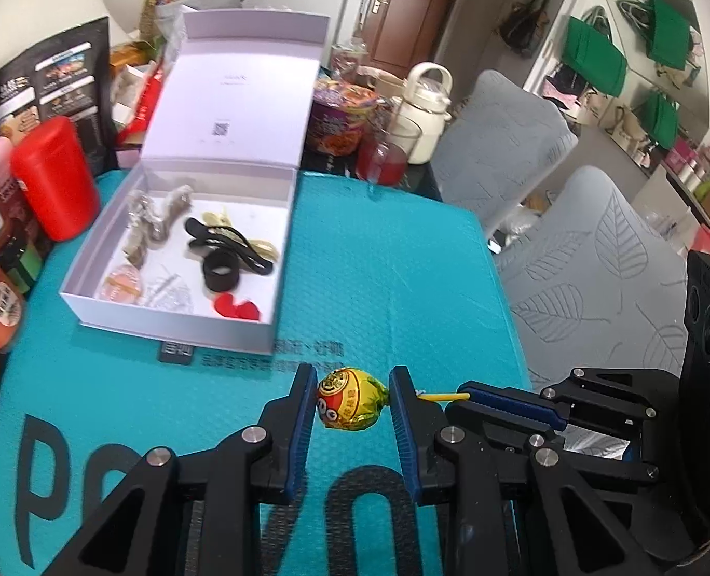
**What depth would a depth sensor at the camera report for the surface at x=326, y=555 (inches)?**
About 8 inches.

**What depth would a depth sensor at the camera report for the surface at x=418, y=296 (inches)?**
About 15 inches.

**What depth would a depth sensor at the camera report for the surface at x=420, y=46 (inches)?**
About 117 inches.

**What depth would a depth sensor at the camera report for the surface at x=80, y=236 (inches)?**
About 12 inches.

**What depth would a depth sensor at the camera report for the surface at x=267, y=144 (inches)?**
About 15 inches.

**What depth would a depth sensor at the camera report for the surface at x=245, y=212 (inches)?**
About 15 inches.

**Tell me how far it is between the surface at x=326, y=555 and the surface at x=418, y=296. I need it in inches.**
About 12 inches.

